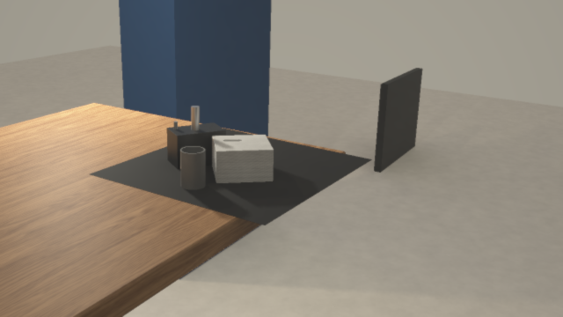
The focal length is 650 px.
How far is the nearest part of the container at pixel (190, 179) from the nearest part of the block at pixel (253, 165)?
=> About 1.5cm.
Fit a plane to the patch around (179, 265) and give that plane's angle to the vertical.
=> About 0°.
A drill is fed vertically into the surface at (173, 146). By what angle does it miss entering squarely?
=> About 90°.
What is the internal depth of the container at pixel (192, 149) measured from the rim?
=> About 4.0cm.
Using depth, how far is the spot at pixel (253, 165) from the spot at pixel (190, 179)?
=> About 8.3cm.
